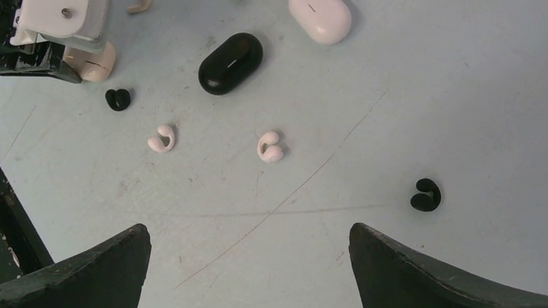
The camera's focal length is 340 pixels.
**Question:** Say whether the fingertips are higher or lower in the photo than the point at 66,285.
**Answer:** Higher

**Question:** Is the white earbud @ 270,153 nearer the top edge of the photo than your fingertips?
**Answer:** Yes

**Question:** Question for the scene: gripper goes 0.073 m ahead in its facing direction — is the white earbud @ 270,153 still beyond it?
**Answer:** Yes

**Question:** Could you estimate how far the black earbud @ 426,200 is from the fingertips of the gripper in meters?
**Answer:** 0.189 m

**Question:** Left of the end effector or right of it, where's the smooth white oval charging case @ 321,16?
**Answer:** Right

